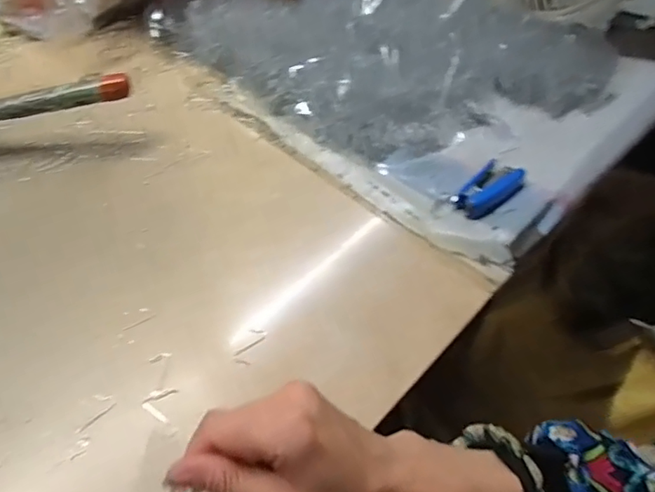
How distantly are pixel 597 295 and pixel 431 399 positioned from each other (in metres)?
0.361

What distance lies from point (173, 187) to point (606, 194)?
707mm

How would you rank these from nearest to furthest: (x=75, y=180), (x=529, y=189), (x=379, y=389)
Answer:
(x=379, y=389) < (x=75, y=180) < (x=529, y=189)

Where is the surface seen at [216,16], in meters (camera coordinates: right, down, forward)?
(-0.146, -0.301, 0.660)

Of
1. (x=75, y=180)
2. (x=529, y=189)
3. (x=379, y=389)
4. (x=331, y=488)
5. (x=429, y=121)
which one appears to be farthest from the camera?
(x=429, y=121)

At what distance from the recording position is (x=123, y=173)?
55.4 centimetres

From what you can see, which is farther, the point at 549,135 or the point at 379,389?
the point at 549,135

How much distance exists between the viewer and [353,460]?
27.2cm

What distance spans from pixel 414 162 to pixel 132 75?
385 mm

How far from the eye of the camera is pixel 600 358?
0.959 metres

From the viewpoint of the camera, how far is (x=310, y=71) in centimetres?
64.0

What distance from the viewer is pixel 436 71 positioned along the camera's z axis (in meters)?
0.685

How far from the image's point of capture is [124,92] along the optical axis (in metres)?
0.522

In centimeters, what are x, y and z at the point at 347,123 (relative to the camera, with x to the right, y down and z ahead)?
(2.2, -14.7, 62.7)

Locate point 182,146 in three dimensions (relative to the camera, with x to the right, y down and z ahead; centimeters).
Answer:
(-16.8, -11.5, 58.6)

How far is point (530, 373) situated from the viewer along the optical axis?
1.015 meters

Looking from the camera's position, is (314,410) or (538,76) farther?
(538,76)

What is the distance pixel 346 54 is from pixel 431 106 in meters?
0.128

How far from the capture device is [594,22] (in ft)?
2.624

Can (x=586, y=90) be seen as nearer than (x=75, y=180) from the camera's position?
No

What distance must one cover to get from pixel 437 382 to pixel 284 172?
0.664 meters

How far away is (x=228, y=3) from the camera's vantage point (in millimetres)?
683

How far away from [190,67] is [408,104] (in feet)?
0.965
